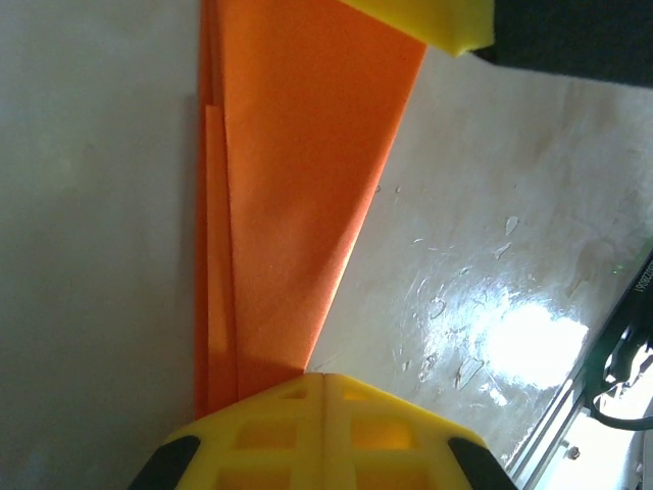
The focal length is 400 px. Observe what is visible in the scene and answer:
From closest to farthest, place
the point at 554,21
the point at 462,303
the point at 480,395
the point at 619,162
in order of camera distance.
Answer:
1. the point at 554,21
2. the point at 462,303
3. the point at 480,395
4. the point at 619,162

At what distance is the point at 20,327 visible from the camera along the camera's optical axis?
0.057 m

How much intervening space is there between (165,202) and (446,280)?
9.1 cm

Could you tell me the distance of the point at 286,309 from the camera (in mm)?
82

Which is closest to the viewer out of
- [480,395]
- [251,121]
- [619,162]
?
[251,121]

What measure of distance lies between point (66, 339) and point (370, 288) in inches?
2.67

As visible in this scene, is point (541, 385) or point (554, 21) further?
point (541, 385)

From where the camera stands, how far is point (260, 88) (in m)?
0.069

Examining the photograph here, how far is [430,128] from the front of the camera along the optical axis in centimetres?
10.4

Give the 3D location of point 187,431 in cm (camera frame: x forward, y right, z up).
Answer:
(6.6, -2.2, -3.0)

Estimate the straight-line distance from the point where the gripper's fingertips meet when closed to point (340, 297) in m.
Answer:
0.023

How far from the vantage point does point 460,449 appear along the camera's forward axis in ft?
0.198

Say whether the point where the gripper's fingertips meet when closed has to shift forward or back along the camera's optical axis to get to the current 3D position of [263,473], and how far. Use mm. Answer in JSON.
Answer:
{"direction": "back", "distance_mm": 35}

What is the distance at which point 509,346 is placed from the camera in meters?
0.174

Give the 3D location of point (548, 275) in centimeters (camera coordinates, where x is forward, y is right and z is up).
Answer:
(18.3, 10.5, -1.2)

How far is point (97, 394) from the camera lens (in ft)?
0.216

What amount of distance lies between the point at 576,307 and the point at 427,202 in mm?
169

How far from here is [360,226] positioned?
90 mm

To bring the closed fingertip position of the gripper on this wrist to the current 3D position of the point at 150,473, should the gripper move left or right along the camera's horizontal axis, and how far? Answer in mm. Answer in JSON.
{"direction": "left", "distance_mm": 24}

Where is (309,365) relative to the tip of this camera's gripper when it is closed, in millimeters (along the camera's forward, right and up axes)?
(4, -3, 6)

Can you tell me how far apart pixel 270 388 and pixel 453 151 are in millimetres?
80

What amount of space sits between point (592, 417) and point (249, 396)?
319 mm

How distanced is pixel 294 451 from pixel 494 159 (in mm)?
108

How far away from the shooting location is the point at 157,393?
0.239 feet

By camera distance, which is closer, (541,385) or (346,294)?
(346,294)

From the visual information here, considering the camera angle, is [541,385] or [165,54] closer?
[165,54]

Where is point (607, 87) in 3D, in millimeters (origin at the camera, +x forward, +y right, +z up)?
(175, 127, 71)
